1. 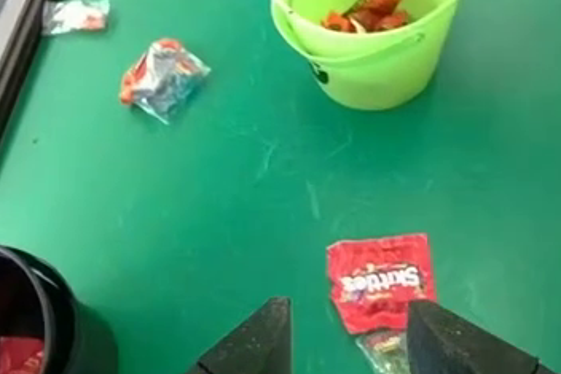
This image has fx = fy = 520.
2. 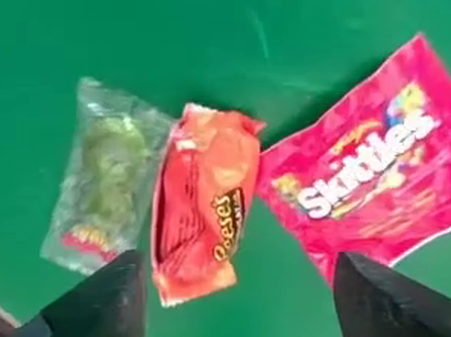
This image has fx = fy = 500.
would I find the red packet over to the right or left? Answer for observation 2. Right
